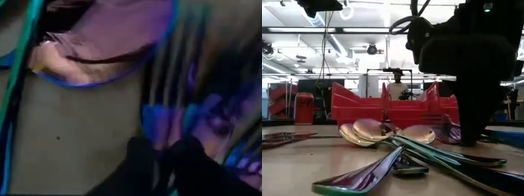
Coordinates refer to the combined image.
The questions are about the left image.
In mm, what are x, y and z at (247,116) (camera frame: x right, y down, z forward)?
(56, 9, 108)

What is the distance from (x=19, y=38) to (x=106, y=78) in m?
0.038

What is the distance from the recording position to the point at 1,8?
0.093 metres

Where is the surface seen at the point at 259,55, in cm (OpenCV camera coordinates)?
(6.1, -2.0, 10.6)

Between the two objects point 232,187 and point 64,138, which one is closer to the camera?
point 232,187

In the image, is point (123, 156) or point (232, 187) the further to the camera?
point (123, 156)

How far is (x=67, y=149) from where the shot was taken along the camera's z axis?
100mm

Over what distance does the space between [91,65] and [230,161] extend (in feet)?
0.260

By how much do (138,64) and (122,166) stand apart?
4.5 cm

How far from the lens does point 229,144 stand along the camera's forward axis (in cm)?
10.8

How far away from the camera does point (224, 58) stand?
105 millimetres

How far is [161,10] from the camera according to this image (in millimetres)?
99

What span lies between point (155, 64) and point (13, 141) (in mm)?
69

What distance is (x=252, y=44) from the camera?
0.106 metres

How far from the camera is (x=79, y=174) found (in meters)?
0.102

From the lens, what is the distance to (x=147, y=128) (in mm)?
103

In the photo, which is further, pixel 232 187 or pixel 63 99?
pixel 63 99

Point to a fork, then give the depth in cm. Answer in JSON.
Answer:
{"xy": [175, 133], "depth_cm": 10.4}
